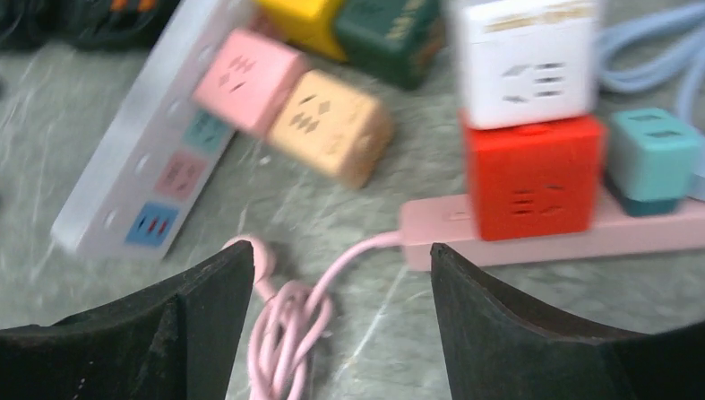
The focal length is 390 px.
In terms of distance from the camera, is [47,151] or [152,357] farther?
[47,151]

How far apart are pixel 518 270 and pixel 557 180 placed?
0.295ft

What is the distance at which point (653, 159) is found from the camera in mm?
185

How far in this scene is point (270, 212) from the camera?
1.008 ft

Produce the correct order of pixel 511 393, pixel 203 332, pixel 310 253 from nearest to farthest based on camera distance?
pixel 511 393 → pixel 203 332 → pixel 310 253

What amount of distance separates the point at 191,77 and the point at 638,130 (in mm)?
267

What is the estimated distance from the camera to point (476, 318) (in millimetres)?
91

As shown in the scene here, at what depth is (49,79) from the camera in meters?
0.386

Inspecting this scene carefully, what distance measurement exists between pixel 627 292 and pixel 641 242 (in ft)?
0.151

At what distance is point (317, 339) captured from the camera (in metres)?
0.282

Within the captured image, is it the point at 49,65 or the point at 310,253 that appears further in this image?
the point at 49,65

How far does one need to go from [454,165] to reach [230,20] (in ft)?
0.611

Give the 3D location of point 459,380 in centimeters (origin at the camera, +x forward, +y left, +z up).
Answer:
(10.7, -3.0, -5.0)

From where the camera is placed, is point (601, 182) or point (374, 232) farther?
point (374, 232)

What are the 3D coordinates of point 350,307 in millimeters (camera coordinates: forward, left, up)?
(281, 1, -77)

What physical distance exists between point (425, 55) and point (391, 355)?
0.210 metres

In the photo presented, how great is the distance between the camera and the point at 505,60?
173mm

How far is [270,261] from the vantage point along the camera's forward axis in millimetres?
273

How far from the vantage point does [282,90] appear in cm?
25.1

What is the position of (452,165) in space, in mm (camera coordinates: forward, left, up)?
(281, -72, 25)

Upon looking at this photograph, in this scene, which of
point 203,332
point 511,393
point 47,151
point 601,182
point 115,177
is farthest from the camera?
point 47,151

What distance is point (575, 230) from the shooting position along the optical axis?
204mm

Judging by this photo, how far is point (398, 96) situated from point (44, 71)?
0.360m
